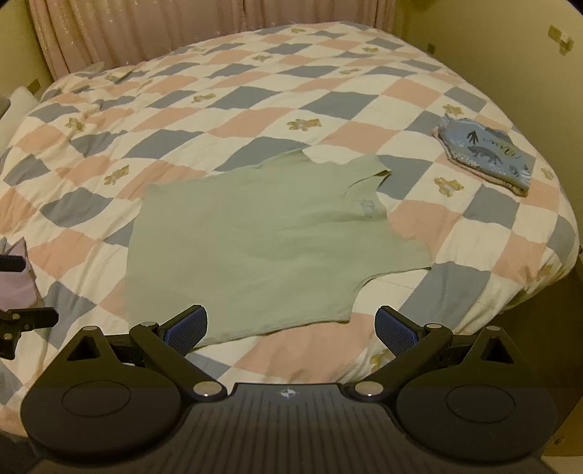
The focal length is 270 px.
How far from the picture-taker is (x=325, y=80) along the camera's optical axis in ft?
2.459

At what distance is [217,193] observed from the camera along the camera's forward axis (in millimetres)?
517

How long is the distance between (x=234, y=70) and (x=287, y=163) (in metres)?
0.599

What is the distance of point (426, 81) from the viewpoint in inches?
27.61

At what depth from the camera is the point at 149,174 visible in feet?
1.832

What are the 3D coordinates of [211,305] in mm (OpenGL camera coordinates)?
(-119, -87, -401)

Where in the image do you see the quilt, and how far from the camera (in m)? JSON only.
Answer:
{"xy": [254, 91], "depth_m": 0.731}

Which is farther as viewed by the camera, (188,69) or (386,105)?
(188,69)

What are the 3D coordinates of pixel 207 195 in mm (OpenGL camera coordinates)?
(-161, 106, -517)

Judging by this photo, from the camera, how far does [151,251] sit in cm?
44.5

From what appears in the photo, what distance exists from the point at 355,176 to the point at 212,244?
30.5cm

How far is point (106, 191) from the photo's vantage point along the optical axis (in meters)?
0.541

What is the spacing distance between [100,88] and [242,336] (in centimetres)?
119.8

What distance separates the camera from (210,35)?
54.61 inches

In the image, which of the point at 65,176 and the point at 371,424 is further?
the point at 65,176

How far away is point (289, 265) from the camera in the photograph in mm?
434

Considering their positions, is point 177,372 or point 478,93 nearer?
point 177,372

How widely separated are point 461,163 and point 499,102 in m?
1.360
